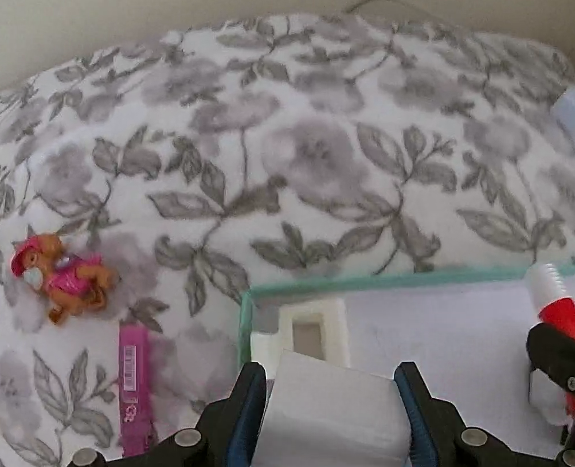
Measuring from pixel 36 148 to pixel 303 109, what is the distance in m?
0.264

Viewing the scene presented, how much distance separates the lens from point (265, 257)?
21.2 centimetres

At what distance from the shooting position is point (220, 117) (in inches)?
10.55

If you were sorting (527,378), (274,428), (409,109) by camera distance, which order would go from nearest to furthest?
(274,428)
(527,378)
(409,109)

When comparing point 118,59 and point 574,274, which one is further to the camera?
point 118,59

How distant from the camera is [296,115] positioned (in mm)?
263

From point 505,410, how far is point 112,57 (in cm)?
48.6

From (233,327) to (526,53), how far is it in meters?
0.434

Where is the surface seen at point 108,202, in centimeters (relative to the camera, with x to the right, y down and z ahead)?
(-13.6, -2.7, 24.4)

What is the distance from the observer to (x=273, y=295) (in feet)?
0.593

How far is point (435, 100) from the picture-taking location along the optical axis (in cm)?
26.9

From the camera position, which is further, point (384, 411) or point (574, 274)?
point (574, 274)

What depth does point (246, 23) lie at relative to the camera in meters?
0.331

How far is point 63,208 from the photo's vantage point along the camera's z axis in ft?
0.800

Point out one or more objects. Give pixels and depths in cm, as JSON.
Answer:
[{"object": "toy dog", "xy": [61, 277], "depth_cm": 19.6}, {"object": "floral bedspread", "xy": [305, 151], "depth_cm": 24.6}, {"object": "magenta stick", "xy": [133, 380], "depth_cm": 17.8}, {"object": "red bottle", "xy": [556, 306], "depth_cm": 11.8}, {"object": "white block", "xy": [328, 431], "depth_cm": 8.2}, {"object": "teal-rimmed tray", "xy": [244, 322], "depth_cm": 17.0}]

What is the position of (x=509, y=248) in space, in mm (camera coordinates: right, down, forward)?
(153, 7, 209)

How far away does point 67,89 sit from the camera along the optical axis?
318 millimetres

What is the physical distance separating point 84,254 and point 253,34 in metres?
0.262
